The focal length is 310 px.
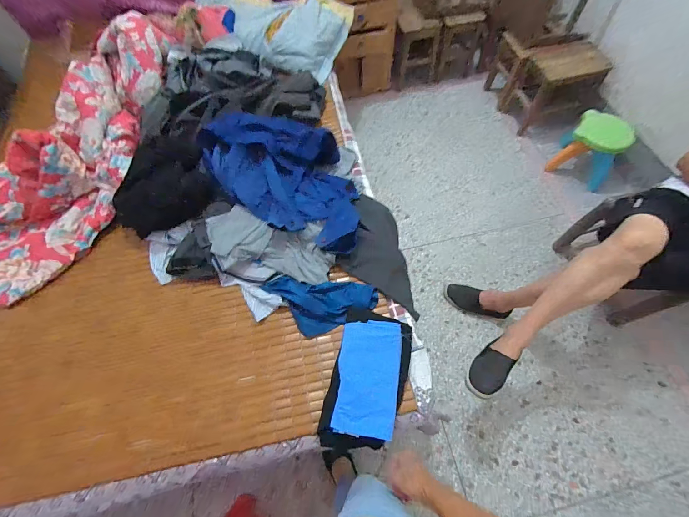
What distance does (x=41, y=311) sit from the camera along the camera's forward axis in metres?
0.893

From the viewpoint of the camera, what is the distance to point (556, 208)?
148.0 centimetres

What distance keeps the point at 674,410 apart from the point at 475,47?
2019mm

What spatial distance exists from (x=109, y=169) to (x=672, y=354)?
2105 millimetres

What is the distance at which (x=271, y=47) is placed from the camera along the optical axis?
4.134 feet

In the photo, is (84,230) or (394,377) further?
(84,230)

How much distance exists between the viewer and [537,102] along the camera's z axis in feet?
5.380

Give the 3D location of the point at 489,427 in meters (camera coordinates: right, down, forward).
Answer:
(0.509, 0.596, 1.110)

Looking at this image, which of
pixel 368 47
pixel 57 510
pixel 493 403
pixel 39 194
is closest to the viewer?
pixel 57 510

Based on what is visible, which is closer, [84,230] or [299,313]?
[299,313]

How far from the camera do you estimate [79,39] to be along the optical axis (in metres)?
1.569

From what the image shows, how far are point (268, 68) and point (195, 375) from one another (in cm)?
118.7

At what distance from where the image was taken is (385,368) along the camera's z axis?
719mm

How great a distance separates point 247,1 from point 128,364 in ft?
5.418

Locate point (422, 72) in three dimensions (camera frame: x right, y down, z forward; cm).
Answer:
(48.3, -114.9, 192.2)

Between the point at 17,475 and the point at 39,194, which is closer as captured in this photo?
the point at 17,475

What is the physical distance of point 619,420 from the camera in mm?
1102

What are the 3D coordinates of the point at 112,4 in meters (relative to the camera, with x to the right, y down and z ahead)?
(-1.148, -1.251, 1.524)

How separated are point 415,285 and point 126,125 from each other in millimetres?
1218

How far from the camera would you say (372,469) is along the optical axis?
3.444ft

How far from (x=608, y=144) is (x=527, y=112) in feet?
1.388

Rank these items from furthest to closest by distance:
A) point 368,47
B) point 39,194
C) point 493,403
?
point 368,47
point 493,403
point 39,194

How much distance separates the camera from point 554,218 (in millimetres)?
1465
